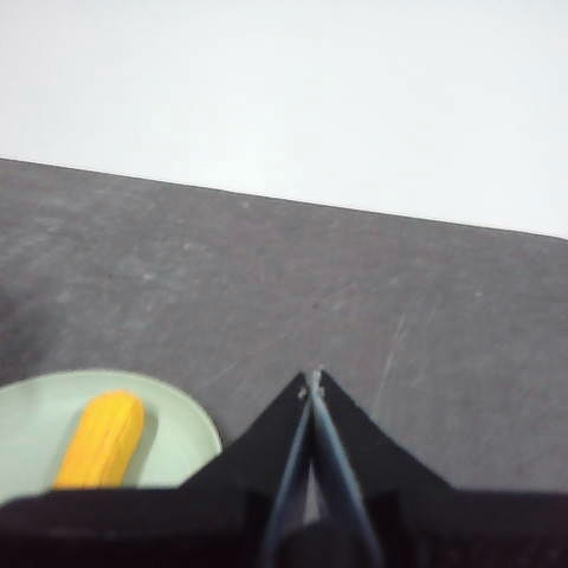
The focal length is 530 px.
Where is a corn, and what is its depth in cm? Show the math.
Position in the image: (109, 428)
Endpoints: (75, 433), (130, 457)
Size in the image = √((130 - 75)² + (457 - 433)²) = 60 px
True size ≈ 3.8 cm
Depth = focal length × true size / size in the image = 530 × 3.8 / 60 = 33.6 cm
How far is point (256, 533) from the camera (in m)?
0.065
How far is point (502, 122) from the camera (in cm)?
72.6
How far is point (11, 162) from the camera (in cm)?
81.7
